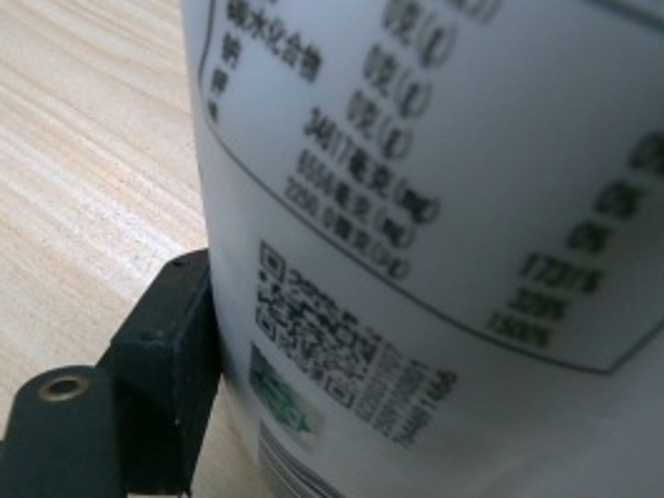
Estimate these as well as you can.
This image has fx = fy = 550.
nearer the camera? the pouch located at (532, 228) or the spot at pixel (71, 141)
The pouch located at (532, 228)

